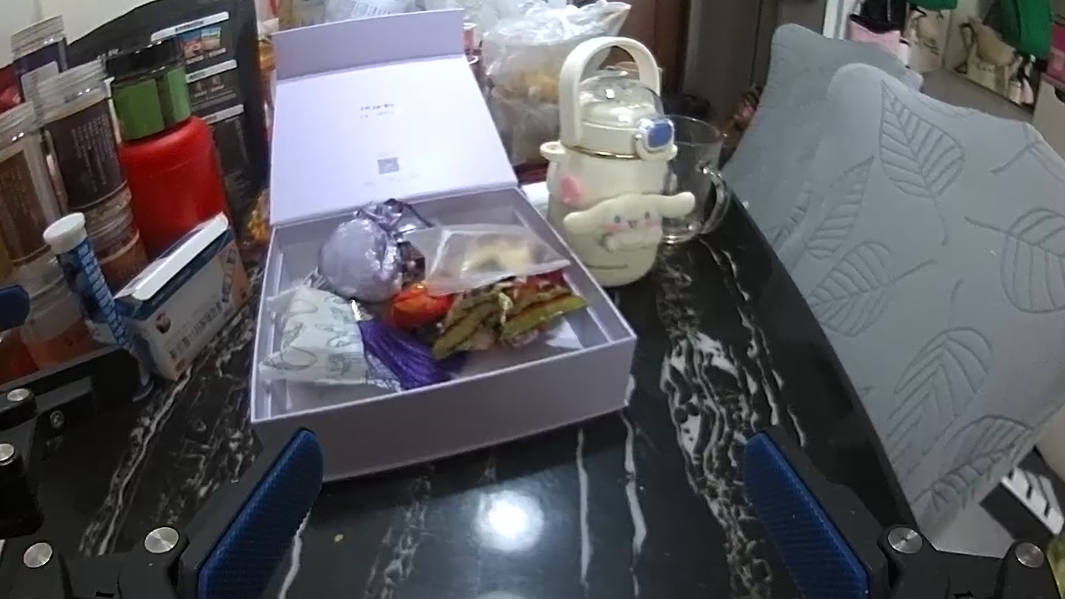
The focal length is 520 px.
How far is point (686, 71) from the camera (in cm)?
366.1
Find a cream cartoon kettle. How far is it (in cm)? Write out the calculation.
Pixel: (611, 152)
Endpoints: (548, 178), (674, 143)
Span in pixels = √((674 − 548)² + (178 − 143)²) = 131 px
True span ≈ 9.8 cm
Depth = focal length × true span / span in pixels = 520 × 9.8 / 131 = 38.9 cm
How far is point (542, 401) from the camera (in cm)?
28.8
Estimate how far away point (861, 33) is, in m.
1.448
